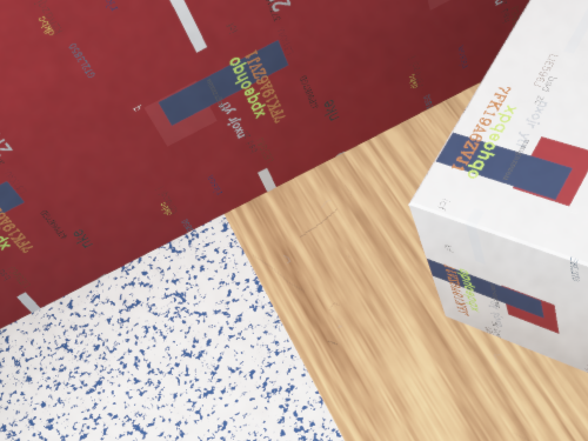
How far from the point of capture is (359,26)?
43.0 cm

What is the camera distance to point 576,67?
1.233ft

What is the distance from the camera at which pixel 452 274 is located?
394mm

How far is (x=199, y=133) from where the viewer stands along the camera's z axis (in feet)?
1.440

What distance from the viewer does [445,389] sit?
1.359 feet

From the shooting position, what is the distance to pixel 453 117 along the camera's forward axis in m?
0.479

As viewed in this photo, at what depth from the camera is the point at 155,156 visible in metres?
0.439

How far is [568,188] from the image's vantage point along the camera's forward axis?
35.2cm

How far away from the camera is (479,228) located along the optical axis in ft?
1.160

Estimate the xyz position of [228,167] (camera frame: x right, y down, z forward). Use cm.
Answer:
(-2.7, -2.2, 46.1)

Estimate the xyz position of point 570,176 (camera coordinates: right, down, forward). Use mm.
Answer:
(86, -14, 354)

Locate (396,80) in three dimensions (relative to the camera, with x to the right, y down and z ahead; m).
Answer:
(0.042, -0.057, 0.462)
